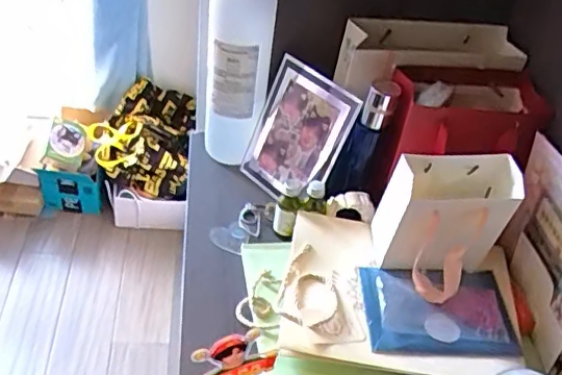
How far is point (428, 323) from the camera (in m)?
0.585
